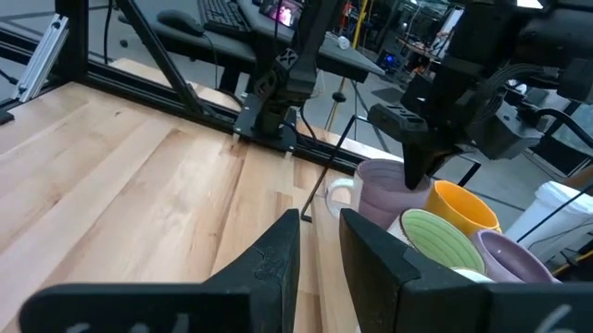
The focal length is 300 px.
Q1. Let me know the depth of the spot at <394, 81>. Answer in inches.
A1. I'd estimate 206.0 in.

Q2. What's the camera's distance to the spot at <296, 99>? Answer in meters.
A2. 0.559 m, roughly.

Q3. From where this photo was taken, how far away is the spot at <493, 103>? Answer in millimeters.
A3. Roughly 287 mm from the viewpoint.

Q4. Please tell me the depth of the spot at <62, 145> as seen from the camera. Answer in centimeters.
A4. 40.6 cm from the camera.

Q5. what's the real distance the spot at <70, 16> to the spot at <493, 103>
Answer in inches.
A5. Somewhere around 24.4 in.

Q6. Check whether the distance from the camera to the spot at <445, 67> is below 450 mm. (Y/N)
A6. Y

